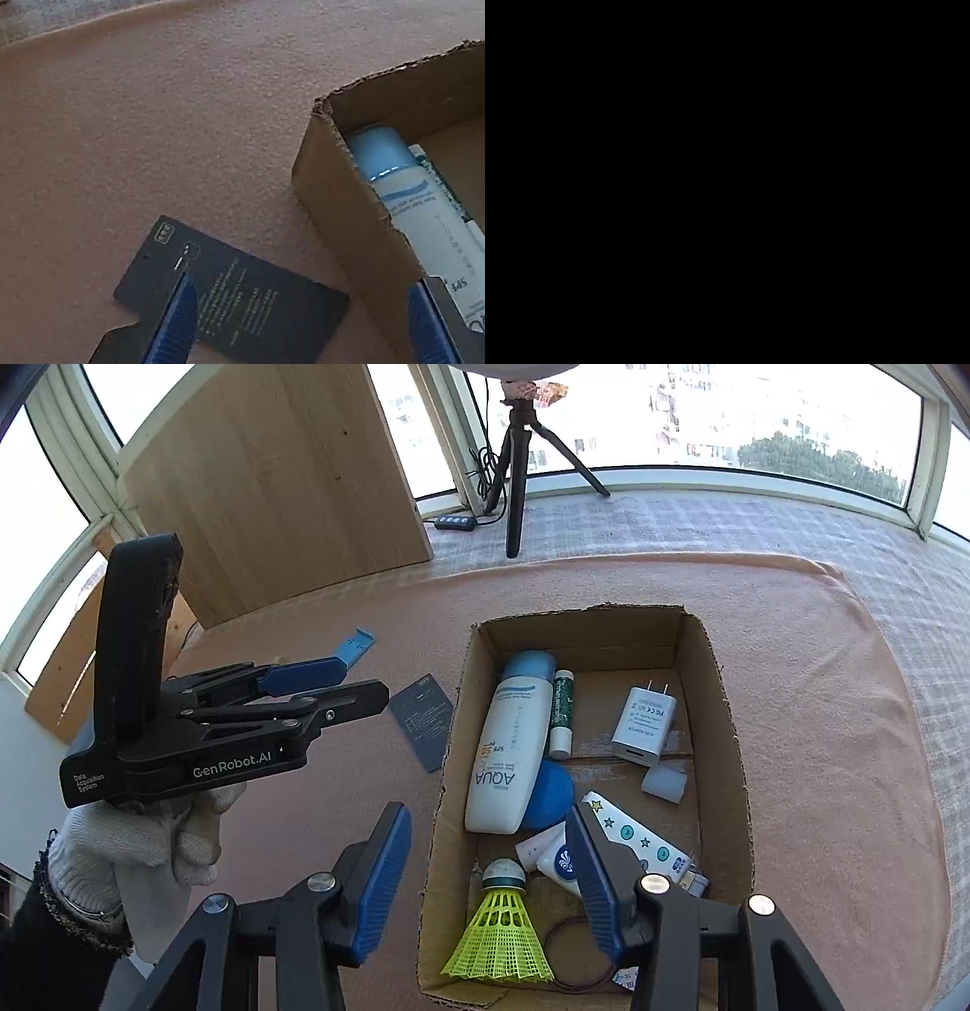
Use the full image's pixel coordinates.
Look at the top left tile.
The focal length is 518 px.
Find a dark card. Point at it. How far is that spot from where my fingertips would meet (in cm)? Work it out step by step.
Where the fingertips would meet: pixel (302, 283), depth ≈ 13.1 cm
Dark card: pixel (234, 307), depth ≈ 22.7 cm
Ahead = object depth − fingertip depth = 22.7 − 13.1 = 9.6 cm
Right of the fingertips ≈ -3.1 cm
Down from the fingertips ≈ 3.8 cm
Distance = √(ahead² + right² + down²) = √(9.6² + (-3.1)² + 3.8²) = 10.8 cm
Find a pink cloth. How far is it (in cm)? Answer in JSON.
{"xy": [50, 131], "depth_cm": 25.9}
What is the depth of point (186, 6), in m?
0.334
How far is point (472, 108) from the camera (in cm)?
31.9
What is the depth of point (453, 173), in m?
0.293
